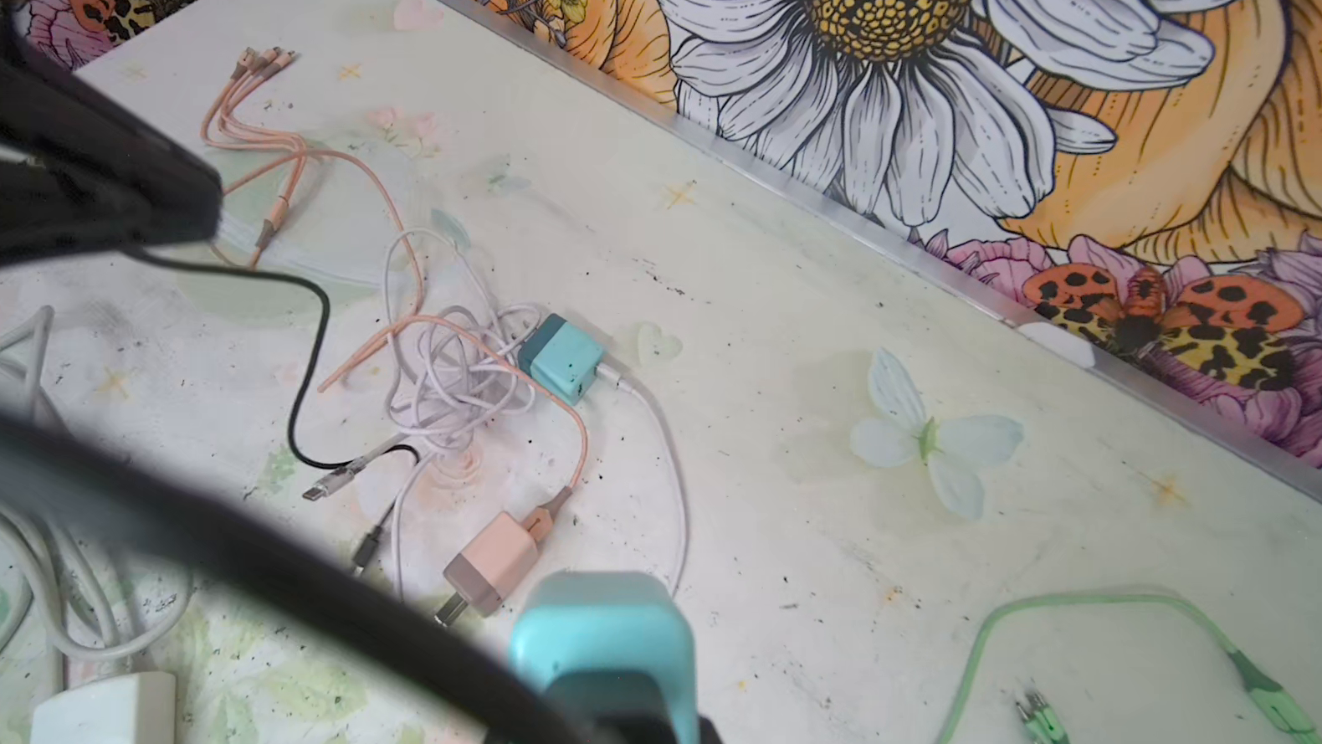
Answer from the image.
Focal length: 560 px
will need to grip the teal cube charger located at [560, 355], how wide is it
Reply in plain English.
It measures about 4.9 centimeters.
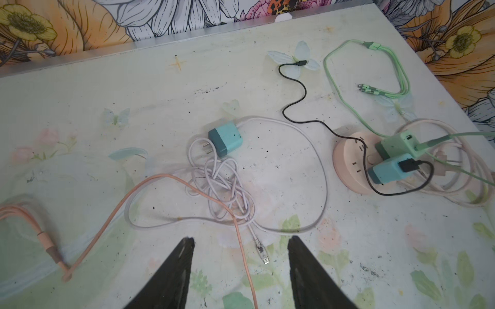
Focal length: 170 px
will need to grip the teal plug located at [225, 137], how wide is it
Reply in plain English.
It measures about 4.6 centimeters.
